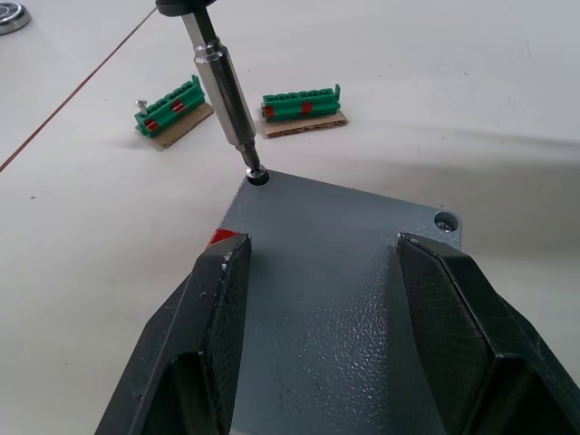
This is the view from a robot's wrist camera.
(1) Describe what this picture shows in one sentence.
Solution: A screwdriver-like tool with a metal shaft touches a screw at the corner of a flat grey panel between two black gripper fingers, with two green parts on pieces of cardboard behind it.
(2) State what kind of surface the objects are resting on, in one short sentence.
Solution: They are resting on a plain white surface.
(3) Give an estimate of the distance between point [362, 410] and point [217, 236]. (in cm) Format: JSON
Solution: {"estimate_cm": 5.8}
(4) What is the direct line distance between point [443, 340] and the point at [344, 263]? (in cm) Format: JSON
Solution: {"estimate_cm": 3.4}
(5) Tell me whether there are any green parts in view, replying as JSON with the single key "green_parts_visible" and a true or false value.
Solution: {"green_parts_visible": true}
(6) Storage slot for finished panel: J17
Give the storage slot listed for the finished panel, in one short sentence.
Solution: The finished panel goes in slot J17.
(7) How far is the point at [344, 263] from me, looking through this camera? (in cm) Format: JSON
Solution: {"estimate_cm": 9.9}
(8) Tell me the distance between point [180, 154] and point [336, 330]. (in cm) Format: JSON
Solution: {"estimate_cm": 15.8}
